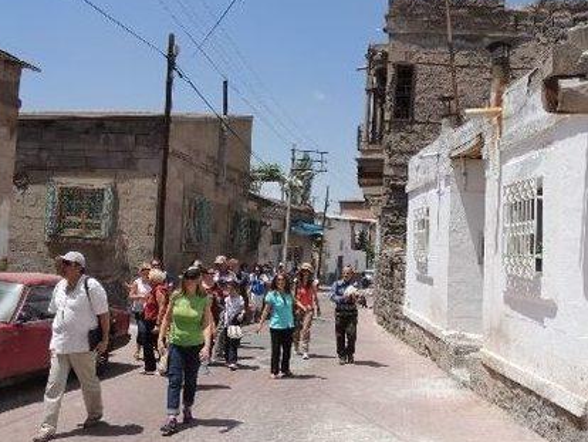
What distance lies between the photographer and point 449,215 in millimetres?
10933

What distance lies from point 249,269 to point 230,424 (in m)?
15.6

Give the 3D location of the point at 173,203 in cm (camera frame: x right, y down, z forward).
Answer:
(-319, -46, 1847)

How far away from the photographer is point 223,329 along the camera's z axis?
11.0 metres

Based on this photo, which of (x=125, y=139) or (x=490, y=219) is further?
(x=125, y=139)

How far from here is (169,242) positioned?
1829 cm

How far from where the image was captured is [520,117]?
7.67 m

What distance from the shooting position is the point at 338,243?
197ft

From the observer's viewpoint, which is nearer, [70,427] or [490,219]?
[70,427]

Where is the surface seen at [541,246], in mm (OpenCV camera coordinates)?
(2512, 258, 7032)

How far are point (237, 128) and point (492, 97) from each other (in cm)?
1635

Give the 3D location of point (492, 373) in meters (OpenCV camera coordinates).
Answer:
(2.36, 1.81, 8.29)

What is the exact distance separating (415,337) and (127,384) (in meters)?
6.27

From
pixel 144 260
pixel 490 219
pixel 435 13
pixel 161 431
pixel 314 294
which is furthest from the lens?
pixel 435 13

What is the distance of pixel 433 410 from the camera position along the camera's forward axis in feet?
26.1

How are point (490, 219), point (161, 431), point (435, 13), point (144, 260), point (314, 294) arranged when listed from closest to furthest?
point (161, 431) < point (490, 219) < point (314, 294) < point (144, 260) < point (435, 13)

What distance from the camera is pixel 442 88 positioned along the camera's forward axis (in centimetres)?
2005

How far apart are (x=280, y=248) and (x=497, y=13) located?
24020 mm

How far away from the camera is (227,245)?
23963mm

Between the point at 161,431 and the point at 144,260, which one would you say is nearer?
the point at 161,431

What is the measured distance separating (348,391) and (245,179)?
57.2 ft

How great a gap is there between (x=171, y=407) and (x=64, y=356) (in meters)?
1.09

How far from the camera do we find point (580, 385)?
5.97 m
